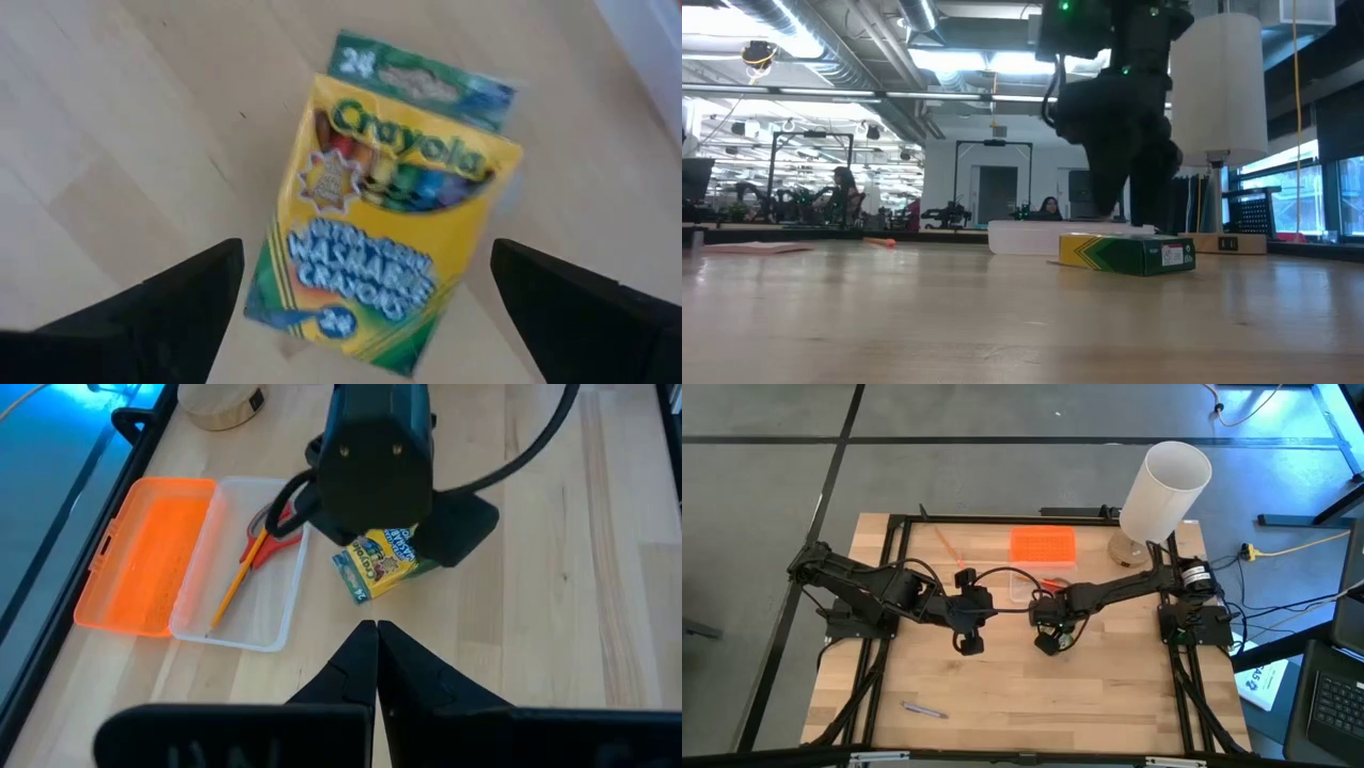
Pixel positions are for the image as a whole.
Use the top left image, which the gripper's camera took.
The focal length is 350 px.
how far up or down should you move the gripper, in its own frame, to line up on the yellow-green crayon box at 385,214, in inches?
up by 0.3 in
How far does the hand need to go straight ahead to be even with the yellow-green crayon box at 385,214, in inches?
0.4 in
